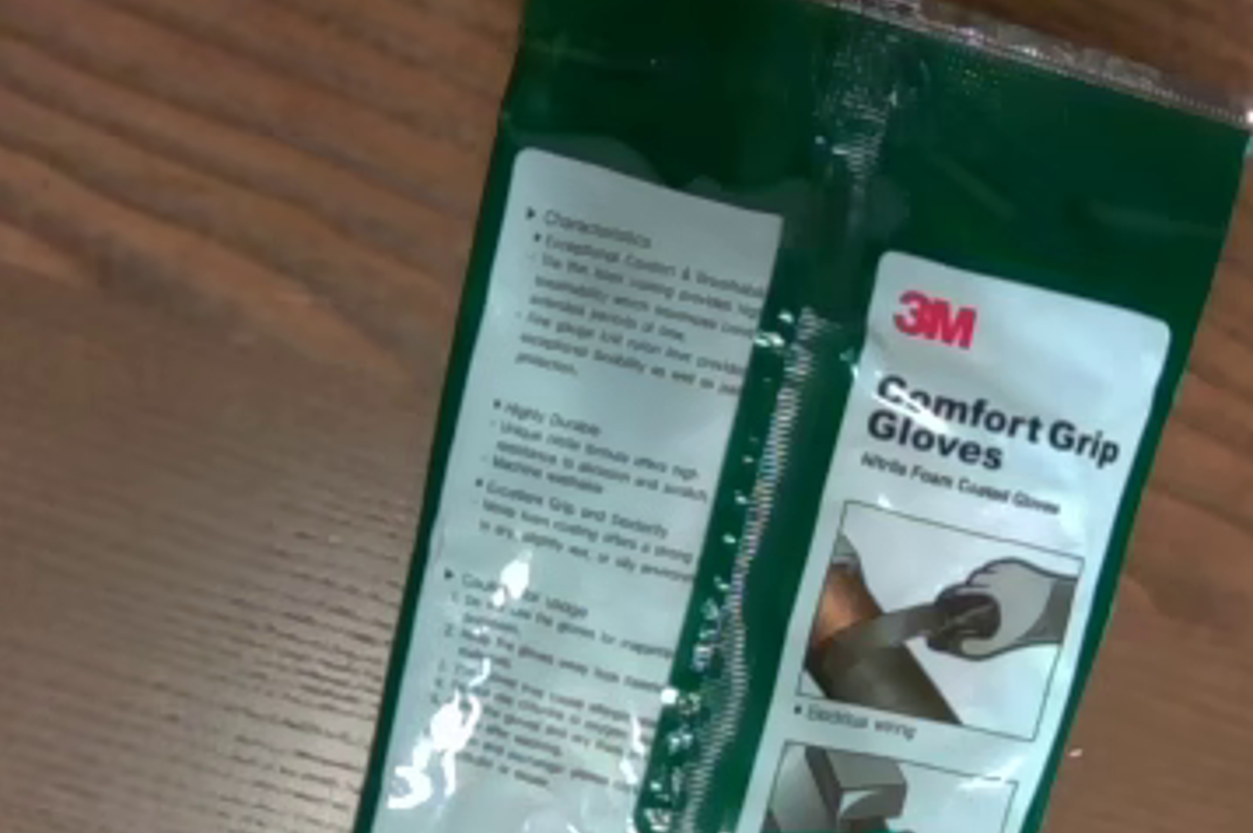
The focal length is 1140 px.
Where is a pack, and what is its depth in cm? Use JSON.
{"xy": [855, 208], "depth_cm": 21.2}
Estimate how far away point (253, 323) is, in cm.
21.6
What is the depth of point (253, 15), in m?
0.206
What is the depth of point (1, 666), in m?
0.223
